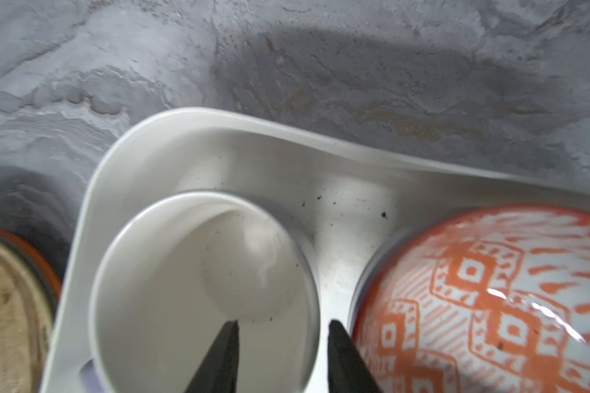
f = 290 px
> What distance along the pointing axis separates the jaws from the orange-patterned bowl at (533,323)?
1.0 inches
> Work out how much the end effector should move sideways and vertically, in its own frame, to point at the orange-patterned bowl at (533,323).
4.5 inches to the right; 1.1 inches down
